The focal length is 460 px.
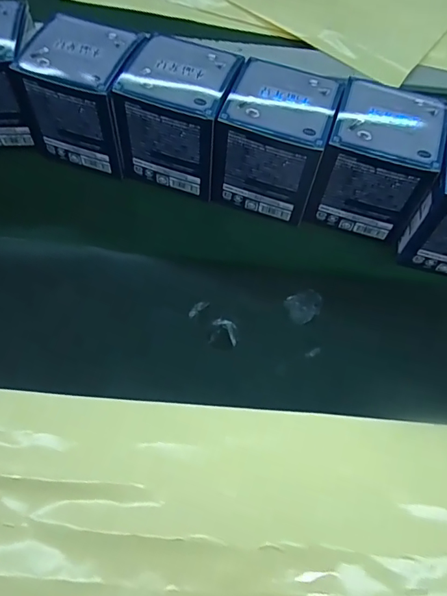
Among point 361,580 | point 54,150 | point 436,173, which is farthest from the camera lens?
point 54,150

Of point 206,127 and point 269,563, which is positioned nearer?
point 269,563

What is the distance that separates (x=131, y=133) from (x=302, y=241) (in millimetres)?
173

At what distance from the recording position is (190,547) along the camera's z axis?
28.0 cm

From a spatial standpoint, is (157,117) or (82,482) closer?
(82,482)

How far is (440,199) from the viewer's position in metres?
0.328

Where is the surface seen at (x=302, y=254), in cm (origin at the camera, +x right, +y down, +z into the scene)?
(7.2, -3.9, 42.2)

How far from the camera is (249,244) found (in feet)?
1.413

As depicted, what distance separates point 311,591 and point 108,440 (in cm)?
15.3

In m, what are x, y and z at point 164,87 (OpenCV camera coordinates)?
(-0.045, -0.159, 0.348)

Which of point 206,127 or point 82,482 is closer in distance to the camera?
point 82,482

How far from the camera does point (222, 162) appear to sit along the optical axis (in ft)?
1.232

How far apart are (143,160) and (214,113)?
0.294 ft

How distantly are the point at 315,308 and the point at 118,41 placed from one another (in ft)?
0.871

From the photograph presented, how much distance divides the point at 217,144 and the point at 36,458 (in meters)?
0.258

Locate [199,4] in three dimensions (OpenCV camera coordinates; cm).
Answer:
(-2.8, -34.3, 54.0)

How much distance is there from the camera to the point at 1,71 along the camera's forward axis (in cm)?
36.1

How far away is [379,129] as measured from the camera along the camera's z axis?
0.339 m

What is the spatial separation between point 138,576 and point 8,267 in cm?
31.8

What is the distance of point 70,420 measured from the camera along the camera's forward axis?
31.3 cm

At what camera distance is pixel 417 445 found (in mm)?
321

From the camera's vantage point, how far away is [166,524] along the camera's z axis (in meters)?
0.286

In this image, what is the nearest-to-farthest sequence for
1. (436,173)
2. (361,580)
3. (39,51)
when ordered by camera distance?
(361,580), (436,173), (39,51)
